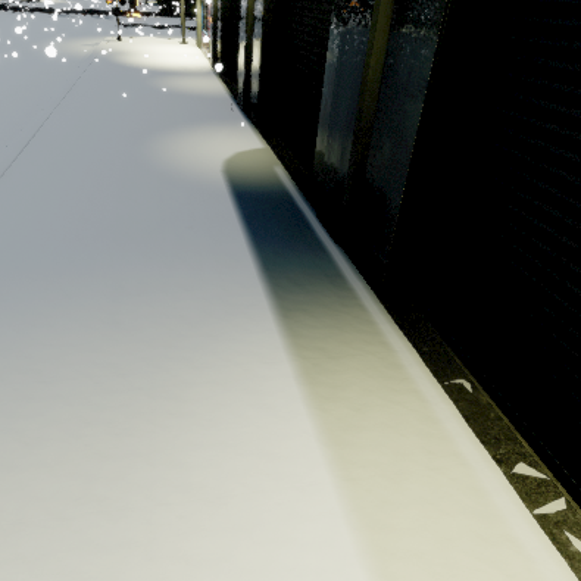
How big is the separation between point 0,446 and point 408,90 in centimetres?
479

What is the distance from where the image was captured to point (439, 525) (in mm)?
3254

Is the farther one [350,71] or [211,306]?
[350,71]

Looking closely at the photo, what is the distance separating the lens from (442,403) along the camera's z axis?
416cm

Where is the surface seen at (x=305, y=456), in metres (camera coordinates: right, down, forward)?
(0.09, 1.21, 3.56)

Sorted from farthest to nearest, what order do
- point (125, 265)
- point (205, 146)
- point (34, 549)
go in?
1. point (205, 146)
2. point (125, 265)
3. point (34, 549)

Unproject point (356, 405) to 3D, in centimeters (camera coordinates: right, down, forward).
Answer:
(53, 94, 405)

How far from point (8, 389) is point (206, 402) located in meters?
1.64

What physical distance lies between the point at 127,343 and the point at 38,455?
50.9 inches

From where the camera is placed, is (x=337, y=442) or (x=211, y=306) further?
(x=211, y=306)

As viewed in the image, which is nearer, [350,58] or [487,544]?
[487,544]

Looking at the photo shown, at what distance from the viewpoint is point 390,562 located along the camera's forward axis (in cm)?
300

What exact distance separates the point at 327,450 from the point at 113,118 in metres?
10.5

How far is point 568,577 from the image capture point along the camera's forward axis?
3080 millimetres

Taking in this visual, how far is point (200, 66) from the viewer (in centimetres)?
1926

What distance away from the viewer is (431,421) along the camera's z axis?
3.99 metres

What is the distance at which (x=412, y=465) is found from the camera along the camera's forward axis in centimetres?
361

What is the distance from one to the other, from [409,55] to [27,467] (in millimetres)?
4934

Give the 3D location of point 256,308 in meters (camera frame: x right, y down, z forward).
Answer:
(-0.38, 0.18, 5.04)

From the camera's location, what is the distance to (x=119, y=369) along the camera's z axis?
4.06 metres

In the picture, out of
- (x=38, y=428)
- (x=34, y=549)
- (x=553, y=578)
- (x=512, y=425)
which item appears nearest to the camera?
(x=34, y=549)

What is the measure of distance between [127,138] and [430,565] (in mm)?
9495

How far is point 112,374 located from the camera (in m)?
4.01
